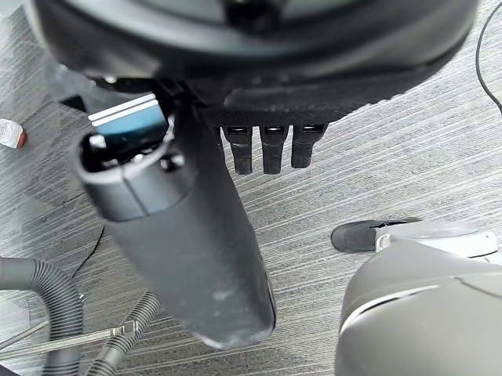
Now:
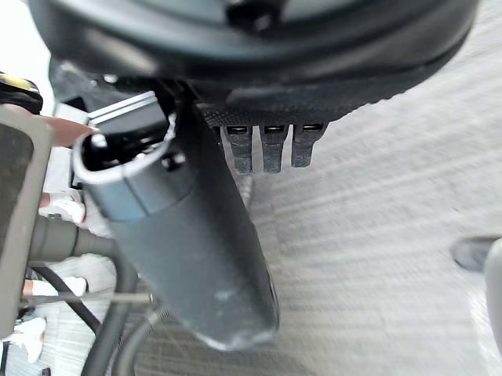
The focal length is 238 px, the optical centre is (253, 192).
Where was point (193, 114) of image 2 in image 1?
on the gripper
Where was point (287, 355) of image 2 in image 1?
[268, 346]
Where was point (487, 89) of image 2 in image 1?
hidden
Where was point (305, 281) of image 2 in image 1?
[277, 265]
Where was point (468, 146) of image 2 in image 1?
[414, 113]
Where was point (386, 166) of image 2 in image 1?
[344, 137]
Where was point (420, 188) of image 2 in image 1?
[377, 155]
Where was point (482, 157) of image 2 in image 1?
[427, 122]
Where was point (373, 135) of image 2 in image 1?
hidden
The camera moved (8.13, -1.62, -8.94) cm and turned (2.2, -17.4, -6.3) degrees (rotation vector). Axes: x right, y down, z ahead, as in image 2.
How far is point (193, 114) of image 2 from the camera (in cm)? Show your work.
Match in image 1: it moves with the camera, so can't triangulate
Depth ~ 6.0 cm
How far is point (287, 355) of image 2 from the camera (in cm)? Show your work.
Match in image 1: (268, 346)
Lens distortion: small
Without the rotation = (268, 346) rotated by (-2.2, 17.4, 6.3) degrees = (326, 374)
Parallax in x = 326 - 287 = 39 px
Pixels from centre = 326 - 253 = 73 px
Depth = (focal length * move right - pixels from centre * move ahead) / parallax = (238 * 8.13 - 73 * (-8.94)) / 39 = (1934.94 - (-652.62)) / 39 = 2587.56 / 39 = 66.3 cm
